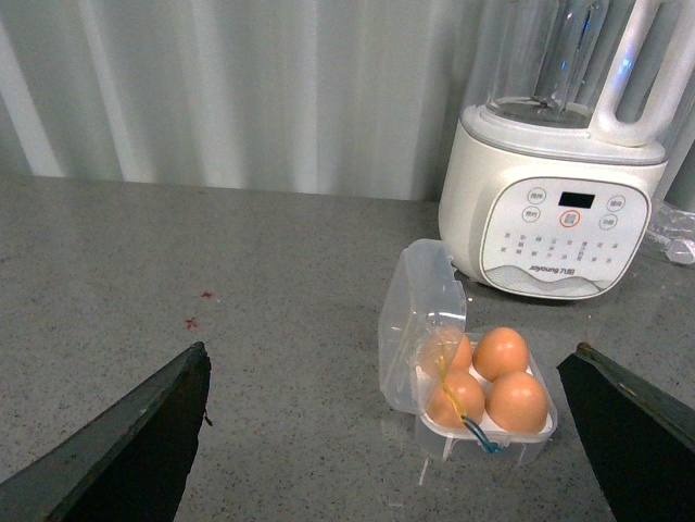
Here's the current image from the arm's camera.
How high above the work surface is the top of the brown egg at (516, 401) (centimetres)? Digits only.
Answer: 5.5
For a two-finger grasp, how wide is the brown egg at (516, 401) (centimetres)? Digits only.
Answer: 4.0
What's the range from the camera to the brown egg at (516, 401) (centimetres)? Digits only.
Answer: 29.5
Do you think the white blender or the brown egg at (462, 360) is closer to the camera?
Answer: brown egg
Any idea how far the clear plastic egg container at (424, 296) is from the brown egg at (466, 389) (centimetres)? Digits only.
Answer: 7.8
